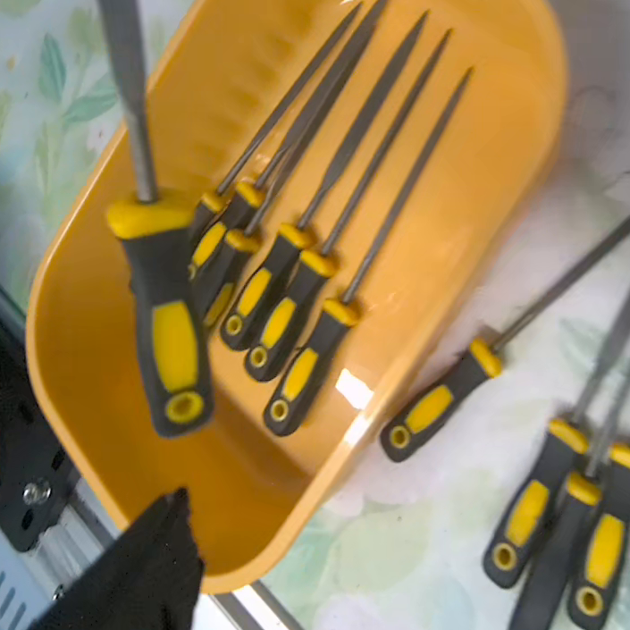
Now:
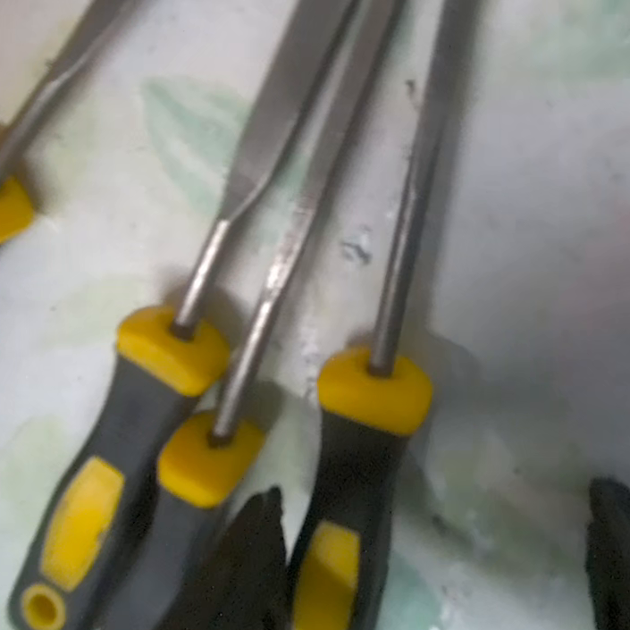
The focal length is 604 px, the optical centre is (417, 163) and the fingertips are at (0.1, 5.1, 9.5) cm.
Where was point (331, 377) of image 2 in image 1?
[616, 449]
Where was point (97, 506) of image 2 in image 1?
[536, 504]
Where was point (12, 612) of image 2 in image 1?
[486, 559]
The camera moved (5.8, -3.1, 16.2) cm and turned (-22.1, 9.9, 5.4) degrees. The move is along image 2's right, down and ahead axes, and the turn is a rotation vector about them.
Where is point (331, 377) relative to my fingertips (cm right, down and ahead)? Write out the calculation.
In image 1: (616, 449)
Lens distortion: small, but non-square pixels can throw off triangulation
Depth by eye ≈ 9.2 cm
Right of the camera ≈ -1.3 cm
Down from the camera ≈ 3.0 cm
From the fingertips = (right, down, depth) - fingertips = (-1.3, 3.0, 9.2) - (0.1, 5.1, 9.5) = (-1.4, -2.1, -0.3) cm
Between the fingers? no
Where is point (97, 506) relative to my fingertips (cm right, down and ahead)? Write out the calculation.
In image 1: (536, 504)
Lens distortion: small
Without the rotation = (536, 504) rotated by (22.1, -9.9, -5.4) degrees = (438, 231)
Disparity in x = 438 - 97 = 341 px
Pixels from centre = 438 - 417 = 21 px
Depth = (focal length × move right - pixels from centre × move ahead) / disparity = (604 × 5.8 - 21 × 16.2) / 341 = (3503.2 - 340.2) / 341 = 3163 / 341 = 9.3 cm
Right of the camera ≈ -4.9 cm
Down from the camera ≈ 4.9 cm
From the fingertips = (right, down, depth) - fingertips = (-4.9, 4.9, 9.3) - (0.1, 5.1, 9.5) = (-5.0, -0.2, -0.2) cm
Between the fingers? maybe
